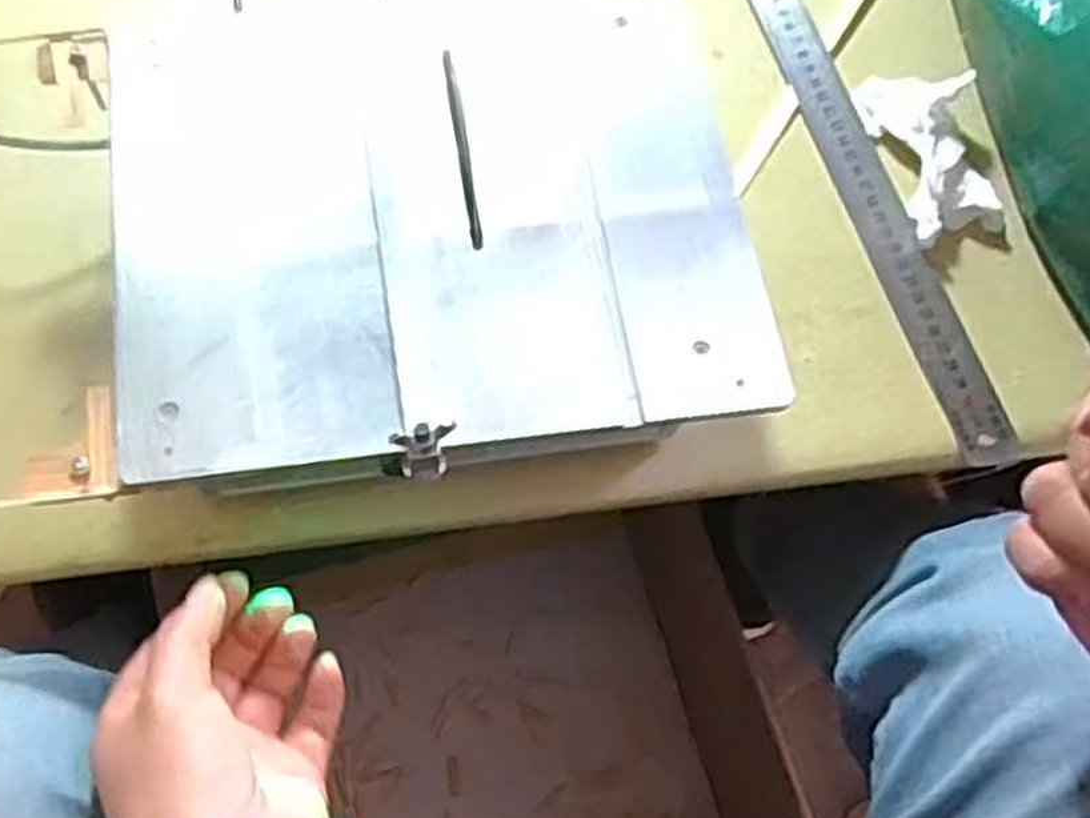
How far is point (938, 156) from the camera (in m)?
0.537
